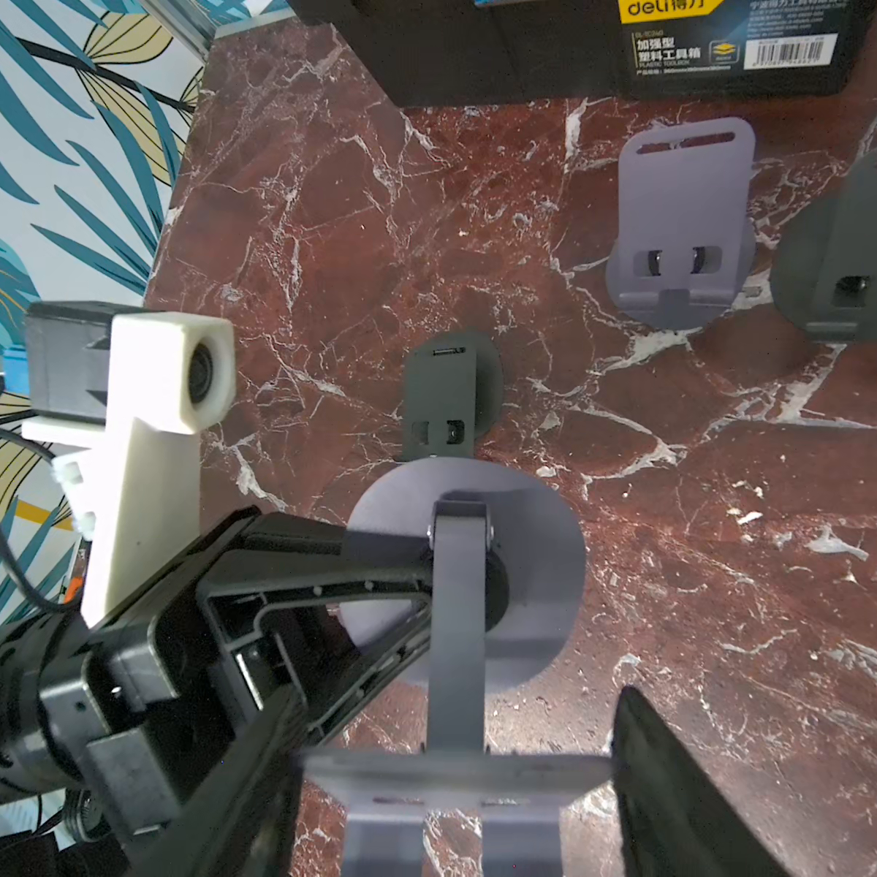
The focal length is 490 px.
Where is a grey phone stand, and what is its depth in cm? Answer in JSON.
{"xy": [682, 251], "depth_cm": 25.9}
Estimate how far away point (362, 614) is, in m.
0.171
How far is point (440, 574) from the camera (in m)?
0.146
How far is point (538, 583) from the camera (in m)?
0.167
